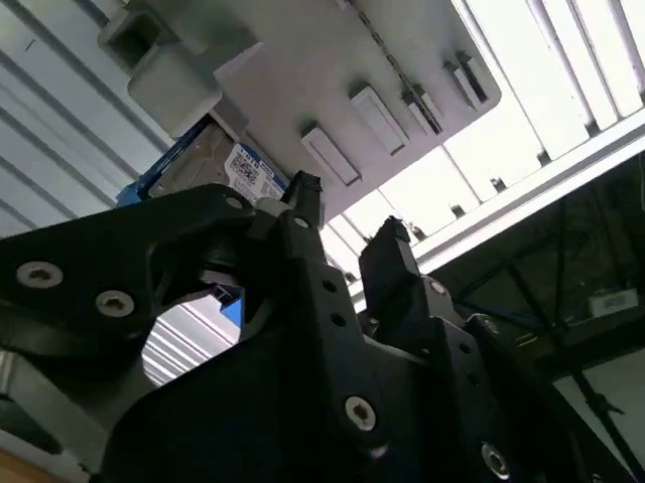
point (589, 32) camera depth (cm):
27.5
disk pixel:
(217, 161)
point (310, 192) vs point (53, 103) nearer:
point (310, 192)
